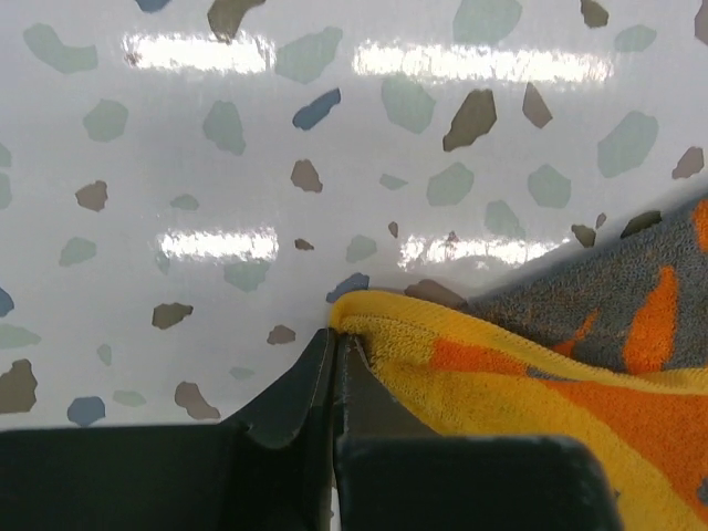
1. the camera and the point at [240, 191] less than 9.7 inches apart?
yes
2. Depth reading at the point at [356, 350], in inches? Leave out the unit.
4.8
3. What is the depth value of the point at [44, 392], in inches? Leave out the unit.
6.1
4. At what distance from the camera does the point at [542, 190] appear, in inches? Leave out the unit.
5.4
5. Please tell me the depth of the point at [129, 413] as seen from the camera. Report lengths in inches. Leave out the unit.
6.3
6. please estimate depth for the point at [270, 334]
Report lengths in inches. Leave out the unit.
5.9
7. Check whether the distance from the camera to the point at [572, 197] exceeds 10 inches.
no
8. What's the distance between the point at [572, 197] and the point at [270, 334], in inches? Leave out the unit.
4.3
